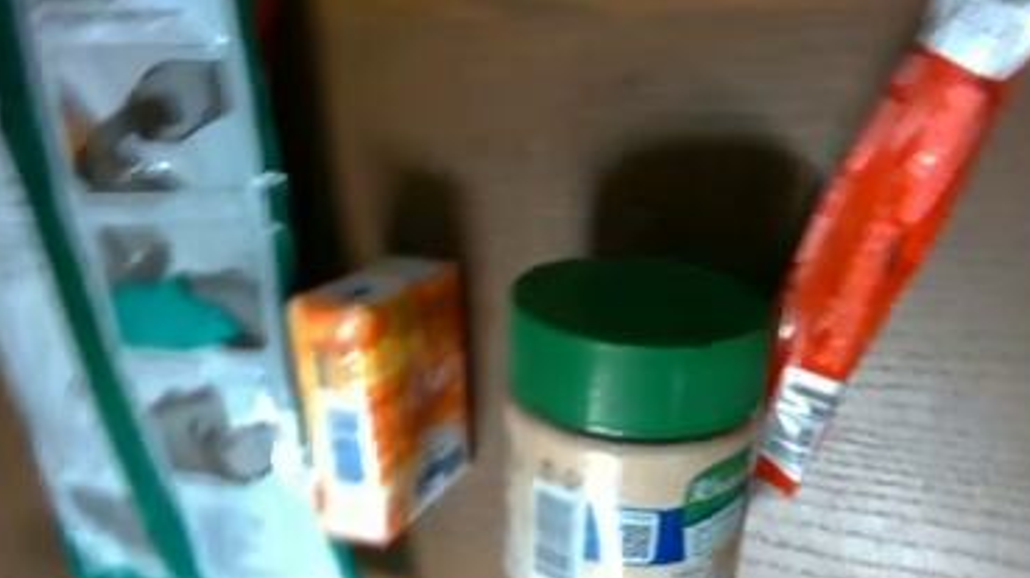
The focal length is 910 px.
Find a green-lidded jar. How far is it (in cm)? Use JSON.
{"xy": [629, 445], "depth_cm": 20.8}
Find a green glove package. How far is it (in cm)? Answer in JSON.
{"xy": [107, 272], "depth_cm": 26.9}
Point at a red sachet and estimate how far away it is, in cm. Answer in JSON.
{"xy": [902, 185], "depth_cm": 20.9}
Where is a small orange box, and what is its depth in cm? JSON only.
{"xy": [378, 392], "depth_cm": 25.0}
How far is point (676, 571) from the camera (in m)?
0.225
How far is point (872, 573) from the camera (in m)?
0.272
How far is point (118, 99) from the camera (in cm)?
24.7
